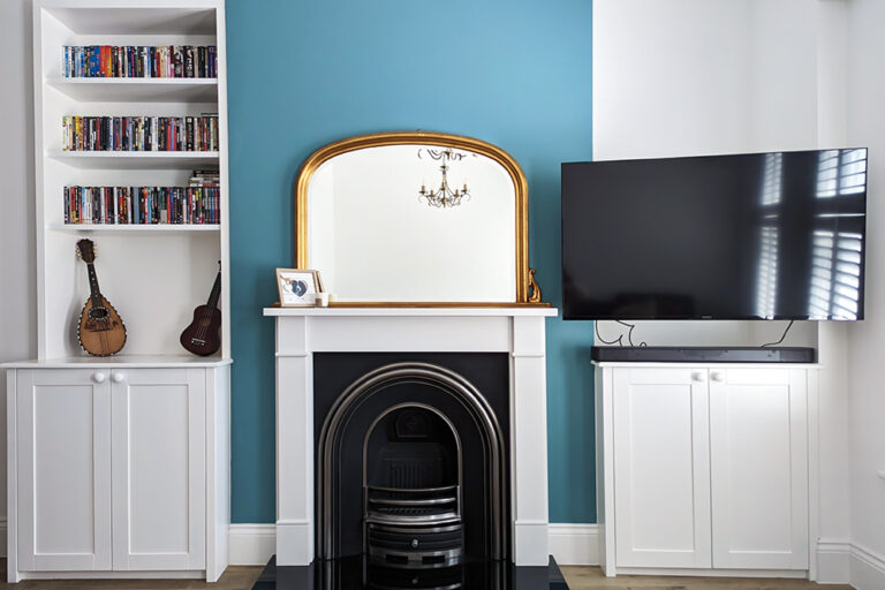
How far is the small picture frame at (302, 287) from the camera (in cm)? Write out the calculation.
Edge pixels: (277, 287), (323, 287)
Actual size ~ 19.8 cm
Size in pixels = 323 - 277 = 46 px
Focal length ~ 610 px
Distance from the camera = focal length * actual size / size in pixels = 610 * 19.8 / 46 = 262.6 cm
